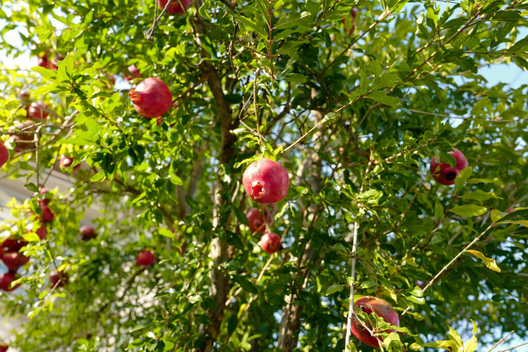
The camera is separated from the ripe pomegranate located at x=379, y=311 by 33.2 in.
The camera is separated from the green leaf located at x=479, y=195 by 38.1 in.
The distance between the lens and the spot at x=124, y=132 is 41.0 in.
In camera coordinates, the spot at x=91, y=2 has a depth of 46.1 in.
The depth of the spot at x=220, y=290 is 48.6 in.
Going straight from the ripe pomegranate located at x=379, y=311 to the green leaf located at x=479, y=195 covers 12.1 in.
